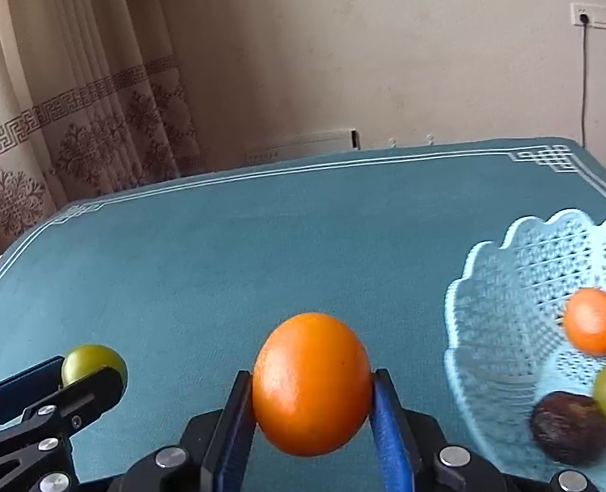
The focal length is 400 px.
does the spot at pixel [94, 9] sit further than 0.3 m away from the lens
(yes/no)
yes

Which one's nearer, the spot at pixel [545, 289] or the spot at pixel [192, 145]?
the spot at pixel [545, 289]

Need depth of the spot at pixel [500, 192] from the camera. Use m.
0.359 m

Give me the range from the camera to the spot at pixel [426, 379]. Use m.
0.208 m

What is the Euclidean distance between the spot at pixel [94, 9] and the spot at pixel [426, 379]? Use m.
1.157 m

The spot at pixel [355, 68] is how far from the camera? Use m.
1.299 m

